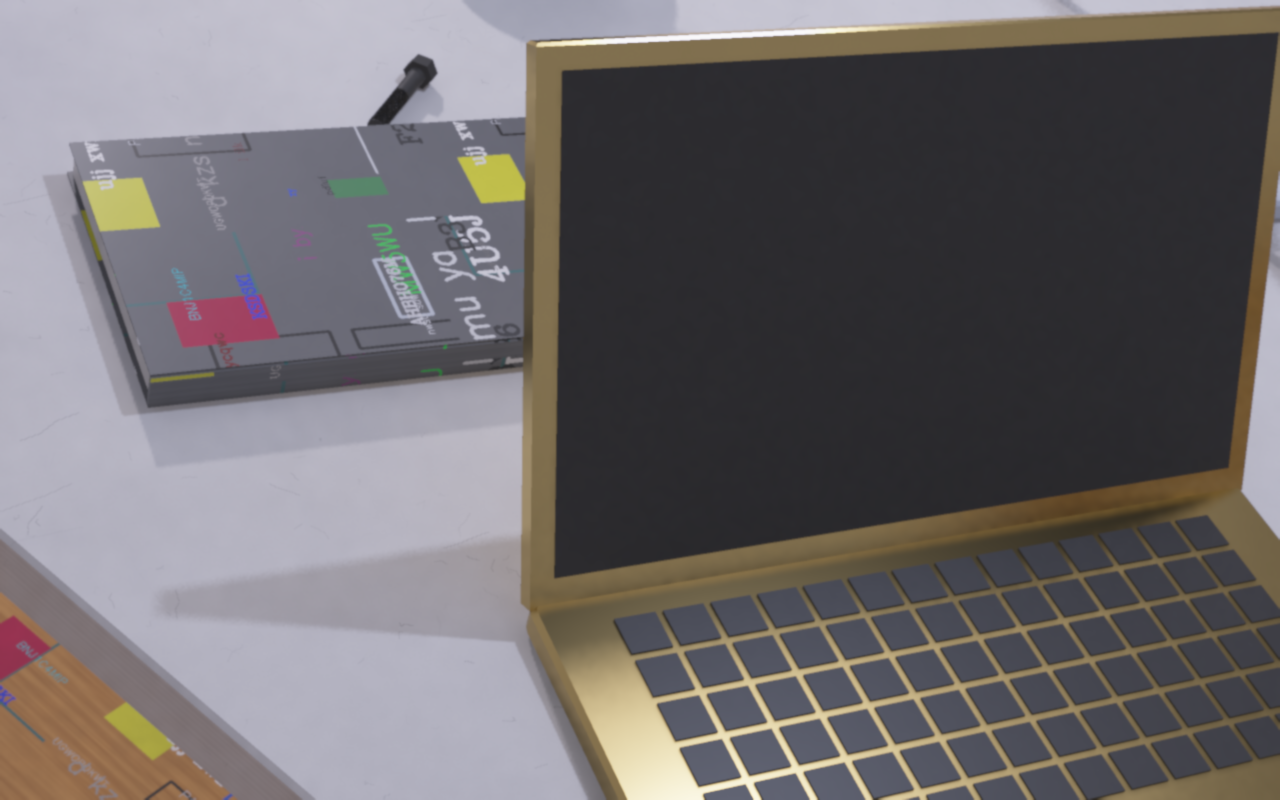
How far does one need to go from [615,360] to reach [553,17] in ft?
1.179

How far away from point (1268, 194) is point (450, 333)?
32.3 centimetres

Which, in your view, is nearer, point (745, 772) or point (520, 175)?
point (745, 772)

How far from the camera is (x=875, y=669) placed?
0.764 m

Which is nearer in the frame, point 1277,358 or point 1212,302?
point 1212,302

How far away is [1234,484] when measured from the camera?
88.4cm

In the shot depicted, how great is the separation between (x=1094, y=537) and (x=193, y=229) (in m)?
0.371

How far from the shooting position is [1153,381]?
2.781 feet

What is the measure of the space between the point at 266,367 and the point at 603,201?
163mm

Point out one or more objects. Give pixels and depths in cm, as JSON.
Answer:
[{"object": "laptop", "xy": [904, 407], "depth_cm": 79.7}, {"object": "bolt", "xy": [406, 88], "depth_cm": 96.2}]

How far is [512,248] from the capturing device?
886mm

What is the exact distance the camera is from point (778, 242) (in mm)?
752

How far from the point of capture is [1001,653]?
78.3 centimetres

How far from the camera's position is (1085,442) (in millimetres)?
841

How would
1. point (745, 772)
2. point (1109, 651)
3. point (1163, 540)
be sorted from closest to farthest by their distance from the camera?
point (745, 772), point (1109, 651), point (1163, 540)

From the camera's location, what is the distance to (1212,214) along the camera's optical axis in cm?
83.7

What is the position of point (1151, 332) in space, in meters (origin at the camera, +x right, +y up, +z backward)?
(0.198, 0.026, -0.840)

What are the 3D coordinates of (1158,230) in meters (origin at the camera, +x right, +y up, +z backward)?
(0.197, 0.064, -0.827)
